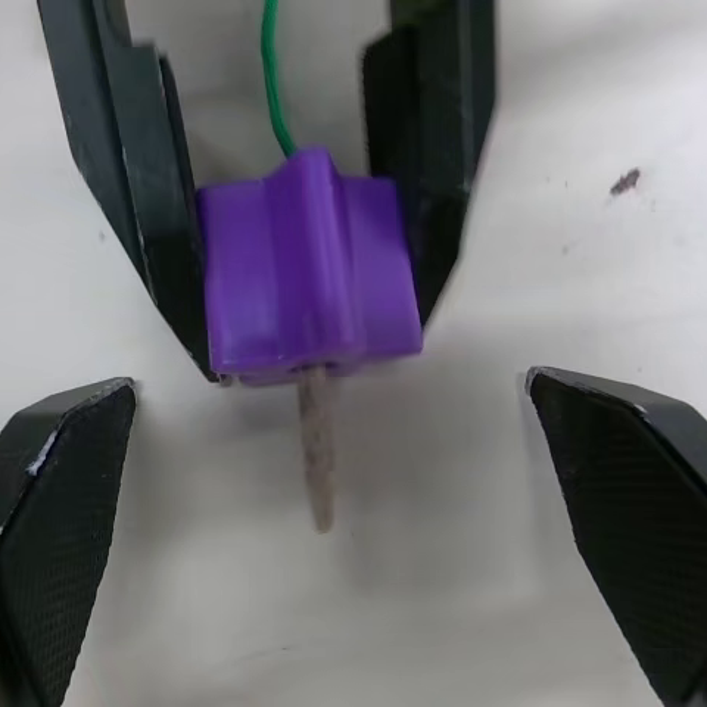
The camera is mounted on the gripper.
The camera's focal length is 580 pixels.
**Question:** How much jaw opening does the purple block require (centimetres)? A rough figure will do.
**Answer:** Somewhere near 3 centimeters.

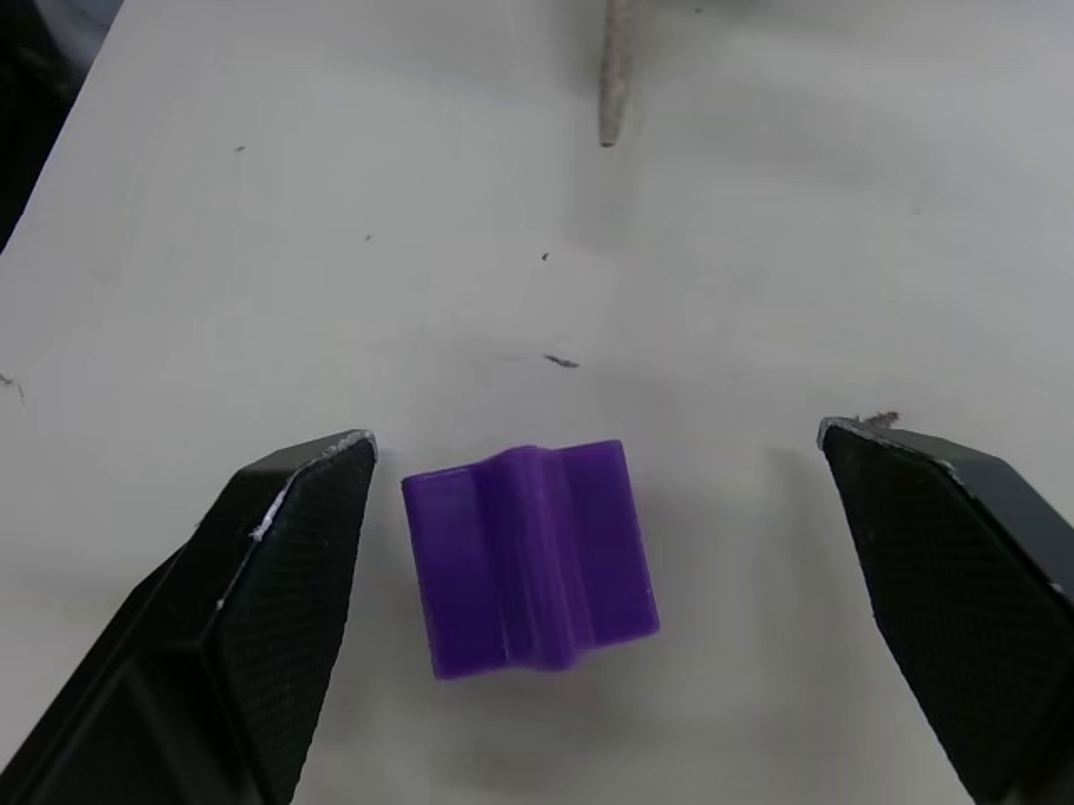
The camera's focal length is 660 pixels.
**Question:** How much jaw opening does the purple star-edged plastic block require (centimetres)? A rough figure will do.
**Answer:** Somewhere near 3 centimeters.

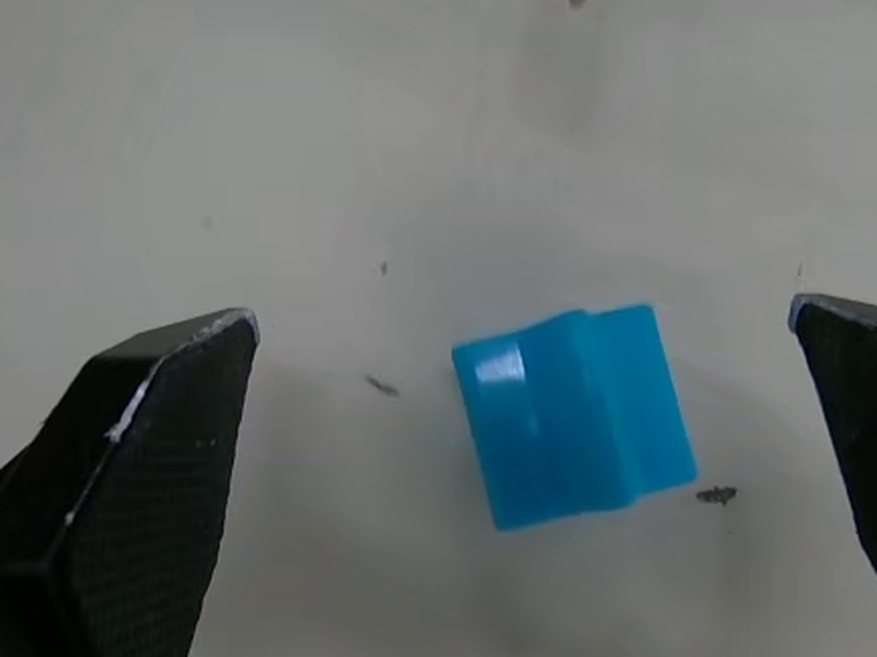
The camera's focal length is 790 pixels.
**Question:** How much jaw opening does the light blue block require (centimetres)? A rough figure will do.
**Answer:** Somewhere near 3 centimeters.

